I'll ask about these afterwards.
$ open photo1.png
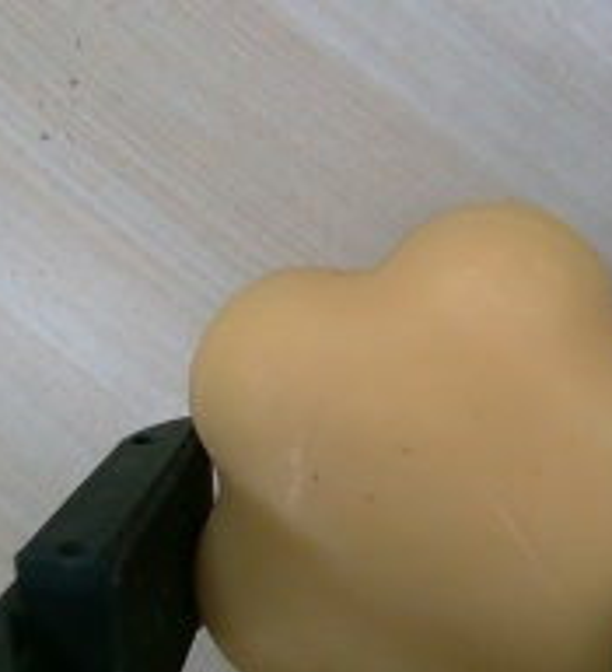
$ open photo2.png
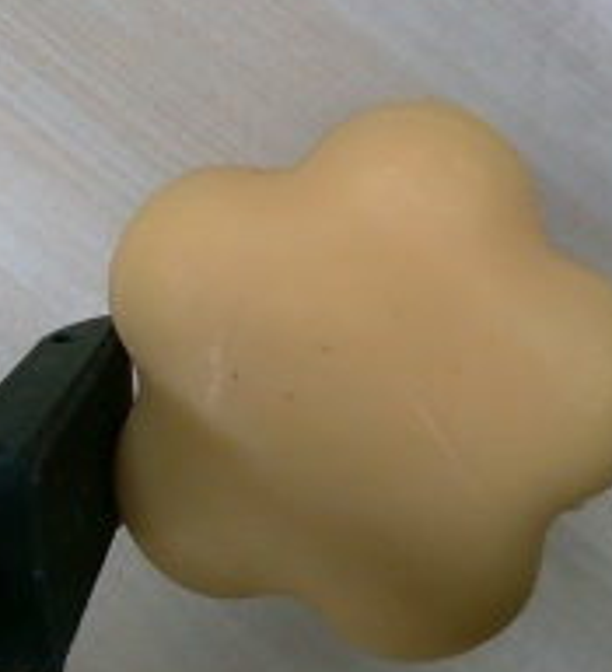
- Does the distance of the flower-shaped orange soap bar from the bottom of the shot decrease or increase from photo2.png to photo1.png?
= decrease
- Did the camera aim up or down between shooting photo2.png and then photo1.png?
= up
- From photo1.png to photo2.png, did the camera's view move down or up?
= down
